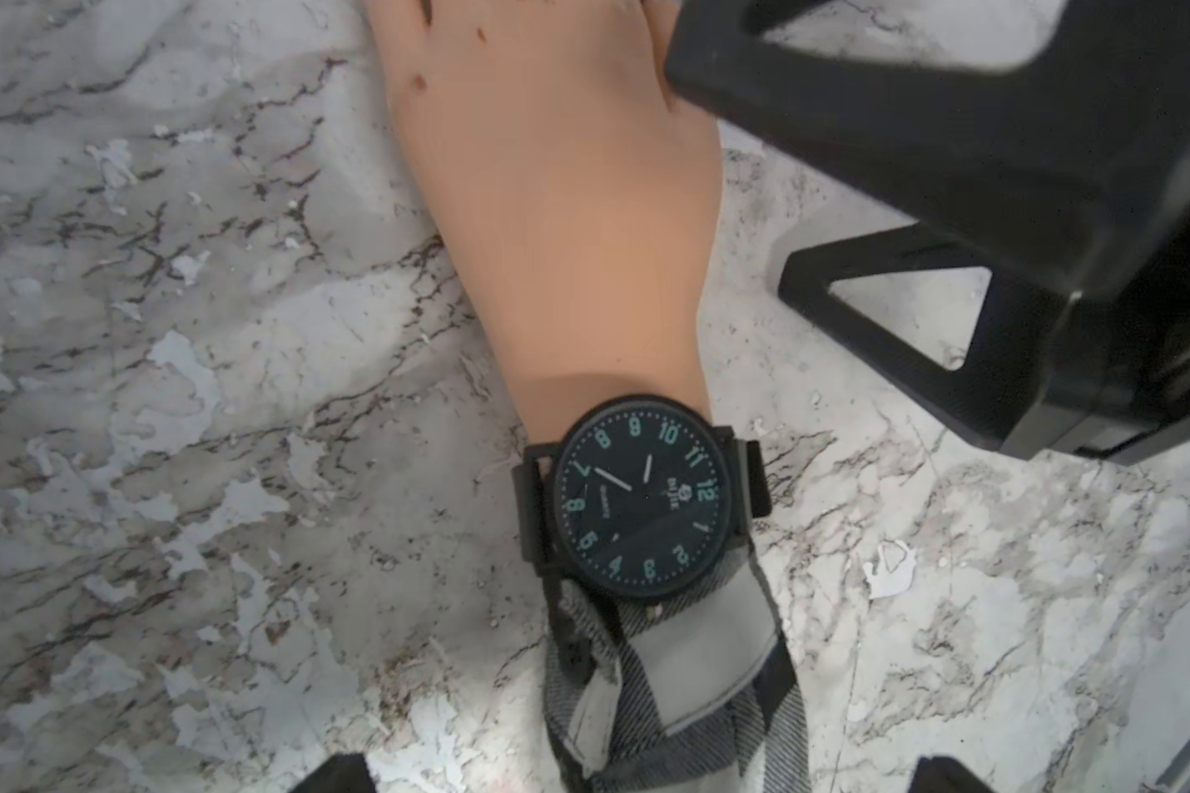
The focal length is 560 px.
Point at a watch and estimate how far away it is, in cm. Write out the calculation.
Location: (642, 495)
Endpoints: (530, 563), (739, 439)
Apparent span = √((739 - 530)² + (563 - 439)²) = 243 px
Real span ≈ 5.2 cm
Depth = focal length × real span / apparent span = 560 × 5.2 / 243 = 12.0 cm
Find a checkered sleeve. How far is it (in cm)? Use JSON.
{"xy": [675, 716], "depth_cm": 11.8}
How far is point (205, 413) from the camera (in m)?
0.134
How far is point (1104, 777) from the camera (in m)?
0.257
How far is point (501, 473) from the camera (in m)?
0.160
